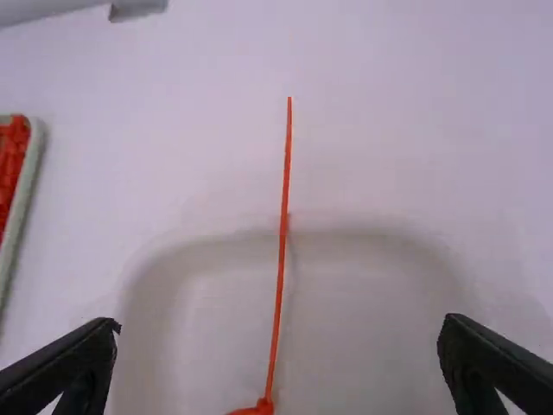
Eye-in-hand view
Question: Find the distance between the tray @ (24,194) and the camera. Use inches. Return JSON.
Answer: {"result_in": 10.7}

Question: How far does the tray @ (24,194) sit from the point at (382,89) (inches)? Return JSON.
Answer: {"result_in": 11.5}

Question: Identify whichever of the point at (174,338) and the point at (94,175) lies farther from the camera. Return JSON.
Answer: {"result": "point at (94,175)"}

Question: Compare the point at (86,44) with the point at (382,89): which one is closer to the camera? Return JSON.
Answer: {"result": "point at (382,89)"}

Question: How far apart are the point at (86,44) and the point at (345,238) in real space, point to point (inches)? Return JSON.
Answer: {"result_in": 12.6}

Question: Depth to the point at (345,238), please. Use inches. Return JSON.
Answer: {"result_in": 7.5}

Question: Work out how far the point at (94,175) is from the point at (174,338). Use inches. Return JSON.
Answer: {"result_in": 6.0}

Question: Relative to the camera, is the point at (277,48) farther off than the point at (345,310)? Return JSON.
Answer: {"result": true}

